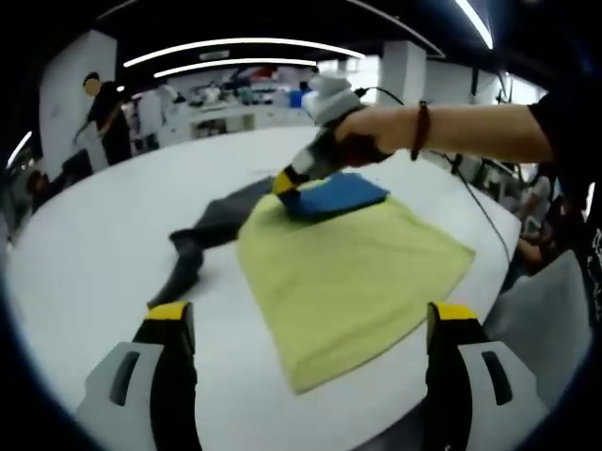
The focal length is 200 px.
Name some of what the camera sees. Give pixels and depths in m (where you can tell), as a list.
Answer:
- round white table (85, 254)
- yellow shirt (347, 272): 0.257 m

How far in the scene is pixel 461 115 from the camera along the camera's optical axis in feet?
0.52

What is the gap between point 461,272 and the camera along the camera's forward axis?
0.25 metres

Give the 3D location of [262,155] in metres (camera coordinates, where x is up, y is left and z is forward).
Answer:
(0.224, 0.154, 0.639)

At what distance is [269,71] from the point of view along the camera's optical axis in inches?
182.18

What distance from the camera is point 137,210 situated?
352 millimetres

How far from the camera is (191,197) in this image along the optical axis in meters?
0.40

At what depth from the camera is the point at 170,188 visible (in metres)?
0.44

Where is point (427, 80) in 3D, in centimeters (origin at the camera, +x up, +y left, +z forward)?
(331.9, -279.2, 317.6)

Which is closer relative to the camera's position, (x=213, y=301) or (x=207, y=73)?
(x=213, y=301)

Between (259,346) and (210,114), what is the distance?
2642 mm

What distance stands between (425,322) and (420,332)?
0.63 inches

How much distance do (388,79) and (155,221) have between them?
16.511 feet

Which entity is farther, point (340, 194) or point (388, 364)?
point (340, 194)

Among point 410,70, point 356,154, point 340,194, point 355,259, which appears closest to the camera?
point 356,154

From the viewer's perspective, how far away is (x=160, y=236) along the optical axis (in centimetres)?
29.2

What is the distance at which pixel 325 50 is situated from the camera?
4.26 meters

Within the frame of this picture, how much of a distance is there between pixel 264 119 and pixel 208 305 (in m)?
2.35
